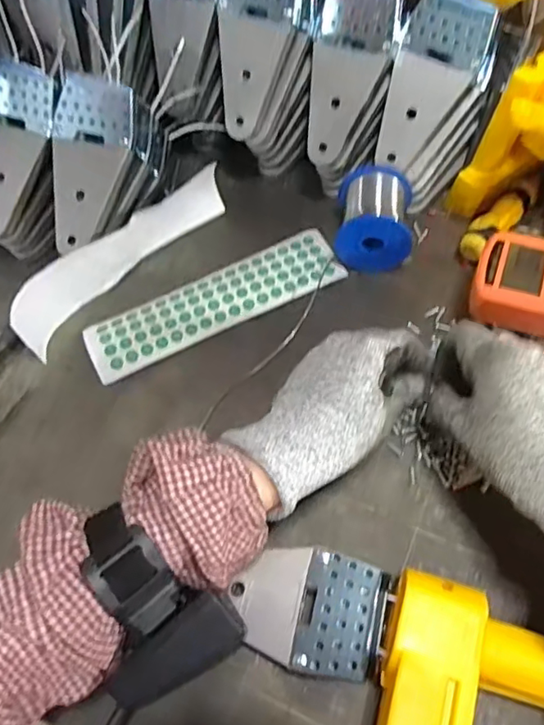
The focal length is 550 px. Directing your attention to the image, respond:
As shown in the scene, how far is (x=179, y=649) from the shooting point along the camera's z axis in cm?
29.0

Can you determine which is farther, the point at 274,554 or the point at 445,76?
the point at 445,76

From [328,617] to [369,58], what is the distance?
414 millimetres

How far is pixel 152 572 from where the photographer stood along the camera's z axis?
0.943 feet

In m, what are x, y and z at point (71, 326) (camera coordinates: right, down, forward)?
(-0.168, -0.030, 0.474)

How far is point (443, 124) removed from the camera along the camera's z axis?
0.446 meters

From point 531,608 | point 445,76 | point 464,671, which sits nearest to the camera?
point 464,671

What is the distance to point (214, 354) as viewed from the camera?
44.7cm

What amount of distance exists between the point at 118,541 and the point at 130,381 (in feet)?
0.581

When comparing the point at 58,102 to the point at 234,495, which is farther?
the point at 58,102

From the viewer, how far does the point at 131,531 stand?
291 millimetres

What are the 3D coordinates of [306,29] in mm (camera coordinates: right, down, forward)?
(29, -274, 454)

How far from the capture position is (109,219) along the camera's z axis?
0.462 meters

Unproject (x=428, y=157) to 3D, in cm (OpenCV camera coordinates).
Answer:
(13.3, -17.3, 45.9)

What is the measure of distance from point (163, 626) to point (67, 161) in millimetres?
355

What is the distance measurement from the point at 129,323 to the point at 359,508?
0.781 ft

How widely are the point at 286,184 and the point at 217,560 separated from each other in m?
0.381

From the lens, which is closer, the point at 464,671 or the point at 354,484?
the point at 464,671

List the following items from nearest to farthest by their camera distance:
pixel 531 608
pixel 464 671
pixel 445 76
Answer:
pixel 464 671, pixel 531 608, pixel 445 76

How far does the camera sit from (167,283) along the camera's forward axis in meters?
0.507

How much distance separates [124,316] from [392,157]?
0.857 ft

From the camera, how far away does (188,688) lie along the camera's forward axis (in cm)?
33.6

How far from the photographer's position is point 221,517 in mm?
286
